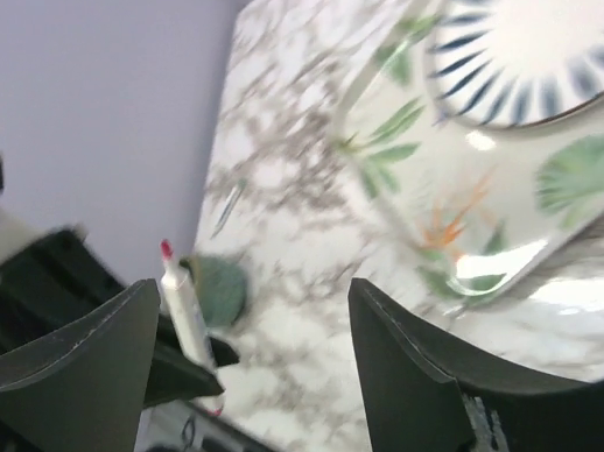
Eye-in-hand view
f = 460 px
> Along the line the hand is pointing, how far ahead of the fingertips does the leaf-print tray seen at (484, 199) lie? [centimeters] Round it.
About 19cm
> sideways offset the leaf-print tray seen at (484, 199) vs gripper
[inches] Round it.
Right 7in
